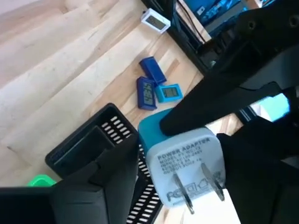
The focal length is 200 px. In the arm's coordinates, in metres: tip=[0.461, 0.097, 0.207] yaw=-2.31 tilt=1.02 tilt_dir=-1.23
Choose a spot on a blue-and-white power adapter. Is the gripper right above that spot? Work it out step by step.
Blue-and-white power adapter: at (182, 163)
Going straight down, the gripper lands at: (69, 187)
Error right in the image ~ -0.014 m (as if seen from straight overhead; perspective puts the point's pixel right of the landing spot)
Error up in the image ~ -0.014 m (as if seen from straight overhead; perspective puts the point's pixel above the landing spot)
Image right, in the arm's axes = (cos(yaw), sin(yaw)) = (cos(-2.31), sin(-2.31)) = (-0.674, -0.739)
Image up, in the arm's axes = (-sin(yaw), cos(yaw)) = (0.739, -0.674)
Move = error right * image right + error up * image up = -0.014 * (-0.674, -0.739) + (-0.014) * (0.739, -0.674) = (-0.001, 0.020) m
Goal = tip + move = (0.461, 0.097) + (-0.001, 0.020) = (0.460, 0.117) m
Length of the move = sqrt((-0.001)**2 + 0.020**2) = 0.02002 m
Lined up (within 0.02 m)? 0.02002 >= 0.02, so no
